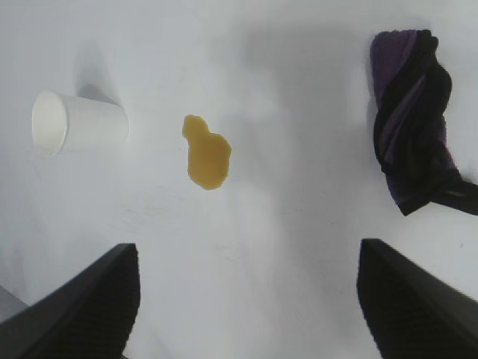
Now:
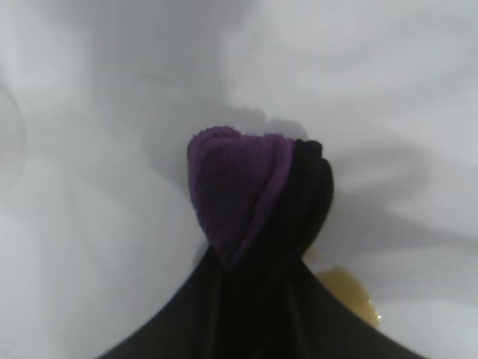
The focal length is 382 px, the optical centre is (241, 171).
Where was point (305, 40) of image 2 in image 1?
[192, 62]
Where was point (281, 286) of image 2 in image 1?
on the gripper
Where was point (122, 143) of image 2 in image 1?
[148, 114]
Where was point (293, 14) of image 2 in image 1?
[188, 54]
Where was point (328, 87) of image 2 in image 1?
[200, 76]
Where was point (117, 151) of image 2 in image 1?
[147, 117]
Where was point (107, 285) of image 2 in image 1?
[149, 169]
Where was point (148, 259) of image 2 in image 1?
[160, 154]
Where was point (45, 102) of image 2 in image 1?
[125, 107]
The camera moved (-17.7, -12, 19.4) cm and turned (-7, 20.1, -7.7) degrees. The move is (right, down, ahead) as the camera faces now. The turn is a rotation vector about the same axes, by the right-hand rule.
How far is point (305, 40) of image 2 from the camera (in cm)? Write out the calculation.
Same point in image 1: (192, 62)
Lens distortion: small
Corrected for the turn = (192, 62) rotated by (7, -20.1, 7.7) degrees = (59, -23)
Parallax in x = 59 - 305 = -246 px
Pixels from centre = 59 - 241 = -182 px
Depth = (focal length * move right - pixels from centre * move ahead) / parallax = (382 * (-17.7) - (-182) * 19.4) / (-246) = (-6761.4 - (-3530.8)) / (-246) = -3230.6 / (-246) = 13.1 cm
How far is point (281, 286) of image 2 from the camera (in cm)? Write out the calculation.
Same point in image 1: it moves with the camera, so can't triangulate
Depth ≈ 9.2 cm
